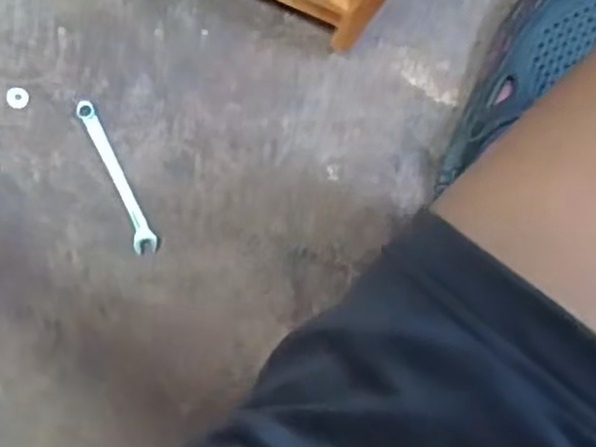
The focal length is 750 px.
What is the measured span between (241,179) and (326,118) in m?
0.10

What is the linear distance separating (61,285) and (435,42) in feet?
1.33

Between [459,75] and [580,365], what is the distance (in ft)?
1.64

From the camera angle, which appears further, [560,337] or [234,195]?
[234,195]

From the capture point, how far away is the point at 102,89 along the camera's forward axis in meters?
0.66

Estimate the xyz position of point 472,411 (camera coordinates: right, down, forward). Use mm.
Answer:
(58, 62, 250)

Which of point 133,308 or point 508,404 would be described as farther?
point 133,308

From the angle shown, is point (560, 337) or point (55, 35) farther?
point (55, 35)

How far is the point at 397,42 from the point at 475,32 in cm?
7.3

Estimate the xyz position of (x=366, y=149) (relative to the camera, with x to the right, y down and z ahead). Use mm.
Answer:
(62, -68, 686)

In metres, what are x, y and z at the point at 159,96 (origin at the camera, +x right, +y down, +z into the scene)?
(-0.123, -0.113, 0.663)

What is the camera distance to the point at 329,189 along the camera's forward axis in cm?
68.9

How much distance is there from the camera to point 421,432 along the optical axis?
0.26 metres

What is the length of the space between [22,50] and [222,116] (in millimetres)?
180

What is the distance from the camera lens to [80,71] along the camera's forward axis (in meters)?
0.65

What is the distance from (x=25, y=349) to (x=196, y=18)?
333 millimetres

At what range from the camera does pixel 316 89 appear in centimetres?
68.5

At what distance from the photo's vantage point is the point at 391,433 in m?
0.27

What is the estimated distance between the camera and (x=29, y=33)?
0.64 meters

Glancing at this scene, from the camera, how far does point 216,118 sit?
2.203ft

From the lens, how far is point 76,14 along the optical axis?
647 mm
